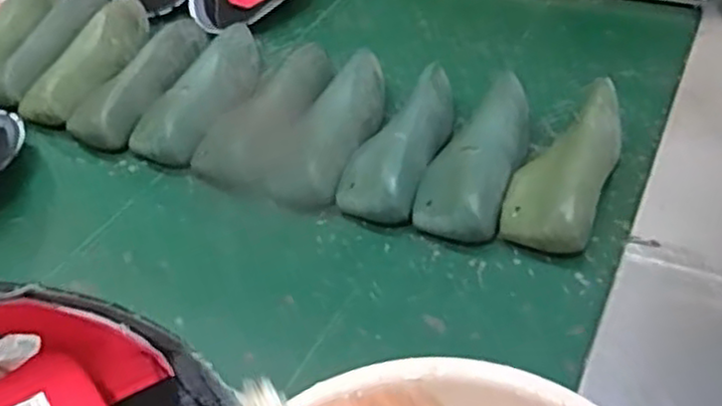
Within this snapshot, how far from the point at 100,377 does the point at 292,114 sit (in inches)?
22.65

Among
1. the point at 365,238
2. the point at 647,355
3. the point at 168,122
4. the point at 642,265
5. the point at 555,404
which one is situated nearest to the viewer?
the point at 555,404

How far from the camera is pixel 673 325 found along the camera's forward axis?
0.635m

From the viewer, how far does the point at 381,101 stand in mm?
937

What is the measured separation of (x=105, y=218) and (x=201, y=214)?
4.51 inches

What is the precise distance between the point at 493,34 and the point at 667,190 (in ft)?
1.268

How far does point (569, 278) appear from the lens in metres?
0.722

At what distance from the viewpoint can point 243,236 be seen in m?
0.825

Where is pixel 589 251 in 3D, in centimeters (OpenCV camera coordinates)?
(23.3, 4.9, 74.4)

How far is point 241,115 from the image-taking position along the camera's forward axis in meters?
0.914

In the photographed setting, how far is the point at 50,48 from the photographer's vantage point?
1.032 metres

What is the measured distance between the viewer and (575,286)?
713 millimetres

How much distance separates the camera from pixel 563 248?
72.1 centimetres

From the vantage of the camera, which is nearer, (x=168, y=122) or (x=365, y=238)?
(x=365, y=238)

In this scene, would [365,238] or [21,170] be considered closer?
[365,238]

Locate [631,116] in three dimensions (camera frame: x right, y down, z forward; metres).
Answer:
(0.331, -0.105, 0.893)

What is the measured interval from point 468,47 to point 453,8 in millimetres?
118

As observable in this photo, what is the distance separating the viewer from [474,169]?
76.7 cm

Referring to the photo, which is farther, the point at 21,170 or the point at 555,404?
the point at 21,170

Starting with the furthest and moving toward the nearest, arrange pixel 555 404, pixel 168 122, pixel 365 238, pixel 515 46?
pixel 515 46
pixel 168 122
pixel 365 238
pixel 555 404

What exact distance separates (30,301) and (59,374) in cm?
5.1

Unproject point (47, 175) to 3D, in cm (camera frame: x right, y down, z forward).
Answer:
(-40.0, -3.5, 92.9)

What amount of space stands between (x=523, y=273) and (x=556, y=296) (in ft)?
0.142
